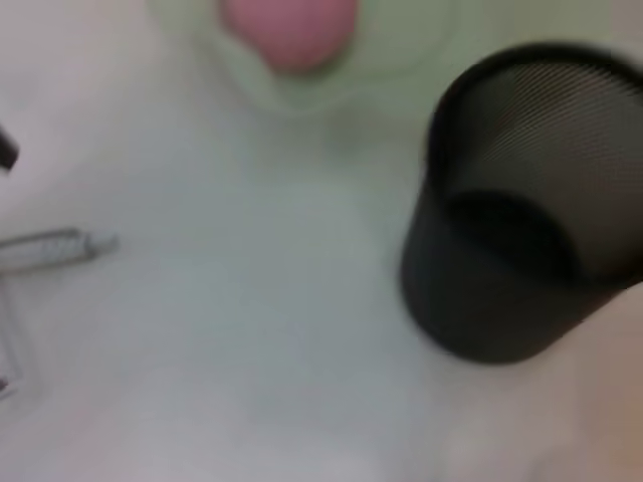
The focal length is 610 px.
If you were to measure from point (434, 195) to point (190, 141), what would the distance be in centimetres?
15.3

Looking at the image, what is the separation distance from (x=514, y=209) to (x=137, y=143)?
184mm

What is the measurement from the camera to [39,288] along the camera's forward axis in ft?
0.901

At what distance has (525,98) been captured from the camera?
0.692ft

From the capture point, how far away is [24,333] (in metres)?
0.267

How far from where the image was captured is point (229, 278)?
10.81 inches

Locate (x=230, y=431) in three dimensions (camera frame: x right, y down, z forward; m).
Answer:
(-0.040, 0.077, 0.250)

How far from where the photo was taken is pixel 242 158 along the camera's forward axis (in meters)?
0.298

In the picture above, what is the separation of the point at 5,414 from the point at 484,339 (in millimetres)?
198

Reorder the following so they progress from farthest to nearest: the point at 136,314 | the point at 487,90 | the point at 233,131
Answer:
1. the point at 233,131
2. the point at 136,314
3. the point at 487,90

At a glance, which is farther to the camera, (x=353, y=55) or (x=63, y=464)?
(x=353, y=55)

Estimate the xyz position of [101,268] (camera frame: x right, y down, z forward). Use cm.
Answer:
(-10.3, 1.2, 27.8)

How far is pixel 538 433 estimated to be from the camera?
248 mm

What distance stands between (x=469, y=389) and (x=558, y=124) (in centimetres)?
11.2

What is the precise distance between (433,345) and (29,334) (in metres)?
0.175

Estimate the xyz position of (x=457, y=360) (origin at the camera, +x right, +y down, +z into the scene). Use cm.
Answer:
(5.5, 5.0, 25.9)

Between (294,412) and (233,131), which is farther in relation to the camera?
(233,131)

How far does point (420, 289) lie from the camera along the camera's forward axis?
246 millimetres

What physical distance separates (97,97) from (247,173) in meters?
0.090

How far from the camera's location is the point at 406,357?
26.0 cm

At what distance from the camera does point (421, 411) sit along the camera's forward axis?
25.2 centimetres

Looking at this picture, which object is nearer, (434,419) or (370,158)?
(434,419)

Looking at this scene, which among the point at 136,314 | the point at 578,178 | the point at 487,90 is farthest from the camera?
the point at 136,314
